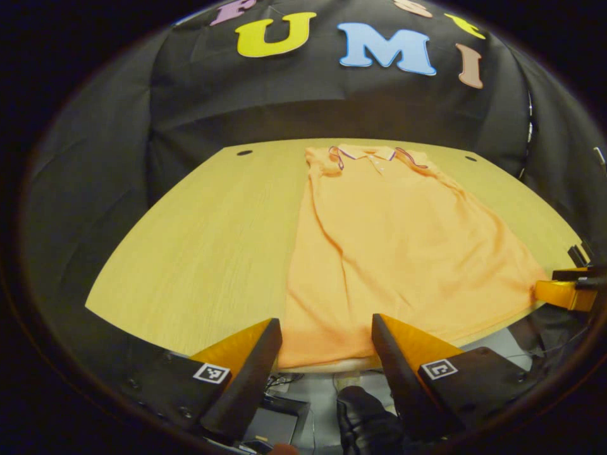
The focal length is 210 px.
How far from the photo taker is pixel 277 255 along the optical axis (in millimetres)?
258

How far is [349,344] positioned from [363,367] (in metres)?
0.030

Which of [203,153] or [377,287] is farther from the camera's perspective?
[203,153]

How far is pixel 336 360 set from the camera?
5.49 inches

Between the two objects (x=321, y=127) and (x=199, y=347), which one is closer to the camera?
(x=199, y=347)

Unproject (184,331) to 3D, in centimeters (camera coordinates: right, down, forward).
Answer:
(-13.9, 12.9, 17.0)

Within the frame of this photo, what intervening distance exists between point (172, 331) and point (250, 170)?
1.506ft

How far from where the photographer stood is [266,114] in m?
0.697

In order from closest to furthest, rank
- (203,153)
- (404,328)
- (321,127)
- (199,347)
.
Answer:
1. (404,328)
2. (199,347)
3. (321,127)
4. (203,153)

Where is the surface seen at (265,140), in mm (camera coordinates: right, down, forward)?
(-168, -419, 781)

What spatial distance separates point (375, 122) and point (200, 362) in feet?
2.919

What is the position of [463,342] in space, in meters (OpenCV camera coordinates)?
(0.161, 0.136, 0.126)

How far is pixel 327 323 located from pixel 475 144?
1079 millimetres

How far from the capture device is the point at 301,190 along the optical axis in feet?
1.289

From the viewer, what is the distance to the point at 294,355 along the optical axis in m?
0.146

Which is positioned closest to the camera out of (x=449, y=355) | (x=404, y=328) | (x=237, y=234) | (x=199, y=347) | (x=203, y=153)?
(x=449, y=355)

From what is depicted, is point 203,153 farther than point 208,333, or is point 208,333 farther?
point 203,153

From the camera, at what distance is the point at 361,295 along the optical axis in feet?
0.645

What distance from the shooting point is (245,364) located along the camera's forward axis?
77 millimetres

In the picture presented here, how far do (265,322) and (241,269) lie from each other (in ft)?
0.397

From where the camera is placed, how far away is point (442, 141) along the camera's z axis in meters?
0.670

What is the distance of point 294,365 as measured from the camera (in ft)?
0.446
